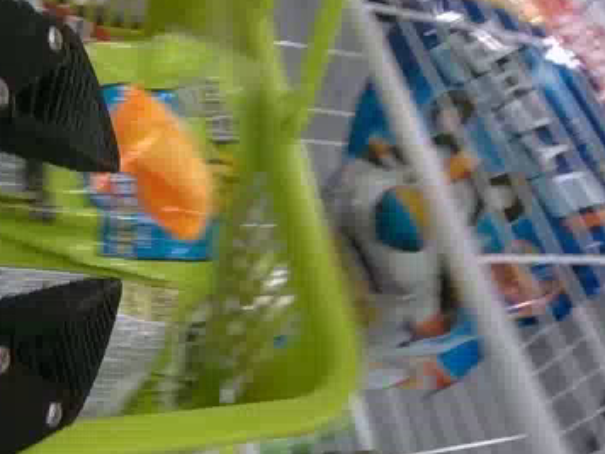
Query: Work out how far point (575, 245) is from the camera's viewpoint.
Result: roughly 15.9 inches
Query: Work out how far point (349, 218) is from the camera's viewpoint.
Result: roughly 20.6 inches
Query: Work out how far point (525, 174) is from the camera's viewpoint.
Result: roughly 16.8 inches
Query: Work out how far point (566, 104) is from the camera's viewpoint.
Result: roughly 17.1 inches
Query: Work out how far point (539, 184) is from the camera's viewpoint.
Result: roughly 16.6 inches
Query: Work out how far point (337, 242) is from the camera's viewpoint.
Result: roughly 21.1 inches
